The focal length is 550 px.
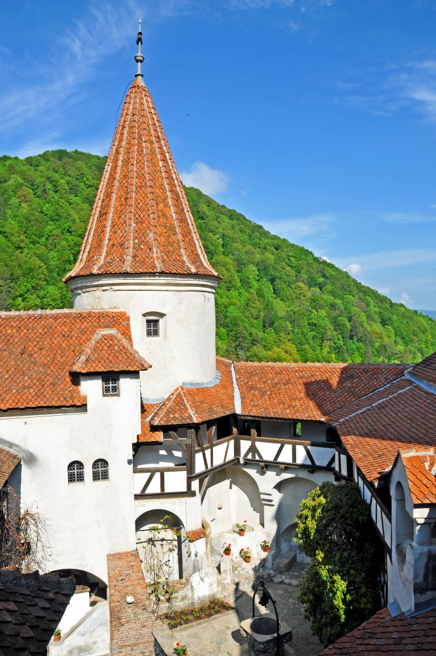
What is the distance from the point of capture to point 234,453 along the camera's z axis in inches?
818

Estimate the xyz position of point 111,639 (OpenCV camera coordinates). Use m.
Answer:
(-2.38, 6.95, 12.30)

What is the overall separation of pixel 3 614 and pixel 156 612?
1360cm

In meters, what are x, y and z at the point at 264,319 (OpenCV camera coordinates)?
(5.97, -1.03, 70.75)

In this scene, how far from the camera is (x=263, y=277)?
78.3 m

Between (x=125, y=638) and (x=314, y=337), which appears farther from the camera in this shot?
(x=314, y=337)

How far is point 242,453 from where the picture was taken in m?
20.9

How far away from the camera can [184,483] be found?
18.3 meters

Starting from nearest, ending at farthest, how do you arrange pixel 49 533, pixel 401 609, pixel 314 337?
pixel 401 609 < pixel 49 533 < pixel 314 337

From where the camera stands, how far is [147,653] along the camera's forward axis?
38.9ft

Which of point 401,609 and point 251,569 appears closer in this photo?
point 401,609

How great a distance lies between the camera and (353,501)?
1370cm

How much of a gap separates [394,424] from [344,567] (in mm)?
3702

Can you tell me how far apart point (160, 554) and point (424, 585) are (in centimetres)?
1146

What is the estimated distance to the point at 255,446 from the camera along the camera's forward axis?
20609 millimetres

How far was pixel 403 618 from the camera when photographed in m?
9.04

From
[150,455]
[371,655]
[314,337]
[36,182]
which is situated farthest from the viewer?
[314,337]

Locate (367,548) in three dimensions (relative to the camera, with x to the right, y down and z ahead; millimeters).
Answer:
(3549, 5259, 13125)

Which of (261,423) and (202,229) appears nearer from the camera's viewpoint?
(261,423)

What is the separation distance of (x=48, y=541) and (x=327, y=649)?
10045 millimetres

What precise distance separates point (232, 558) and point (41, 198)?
1927 inches

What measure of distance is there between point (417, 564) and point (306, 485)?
37.4 ft

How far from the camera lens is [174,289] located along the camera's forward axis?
1948 cm
